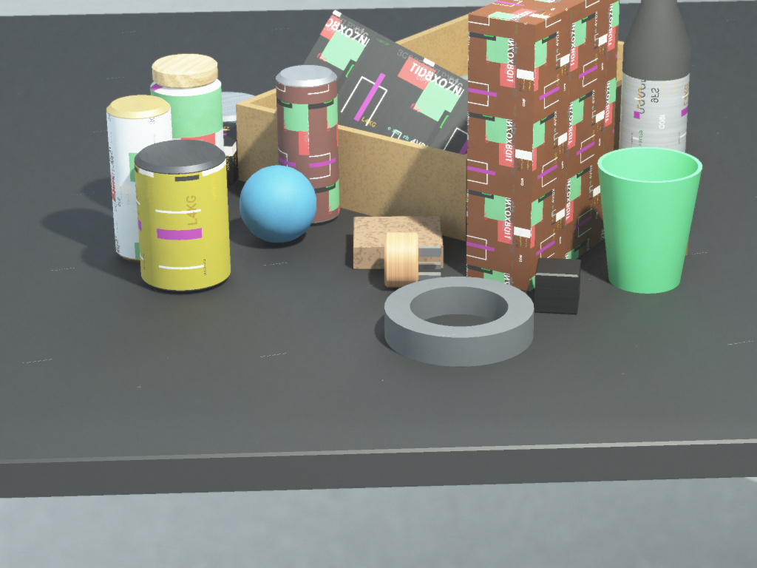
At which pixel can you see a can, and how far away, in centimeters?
(182, 216), 157.0 centimeters

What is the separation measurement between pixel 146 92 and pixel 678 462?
922 millimetres

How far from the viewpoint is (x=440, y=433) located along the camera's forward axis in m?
1.37

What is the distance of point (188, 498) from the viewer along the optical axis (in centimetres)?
287.2

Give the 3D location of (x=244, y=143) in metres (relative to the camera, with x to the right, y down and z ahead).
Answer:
(-0.125, -0.131, 1.824)

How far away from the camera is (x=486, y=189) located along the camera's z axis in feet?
5.20

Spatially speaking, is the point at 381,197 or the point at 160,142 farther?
the point at 381,197

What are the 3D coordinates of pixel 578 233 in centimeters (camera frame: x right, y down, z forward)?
(16.8, -4.3, 165.1)

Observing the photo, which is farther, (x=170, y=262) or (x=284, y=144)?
(x=284, y=144)

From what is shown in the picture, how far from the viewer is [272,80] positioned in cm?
212.6

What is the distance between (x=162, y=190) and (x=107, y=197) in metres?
0.26

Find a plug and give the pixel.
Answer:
(406, 259)

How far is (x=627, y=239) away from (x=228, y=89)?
2.166 feet

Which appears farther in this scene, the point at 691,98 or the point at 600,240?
the point at 691,98

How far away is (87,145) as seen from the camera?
1.94 meters

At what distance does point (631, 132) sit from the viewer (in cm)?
176.2

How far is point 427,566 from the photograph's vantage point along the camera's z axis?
8.827 ft

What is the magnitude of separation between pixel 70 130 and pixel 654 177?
0.65 m

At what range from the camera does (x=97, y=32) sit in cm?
230.4
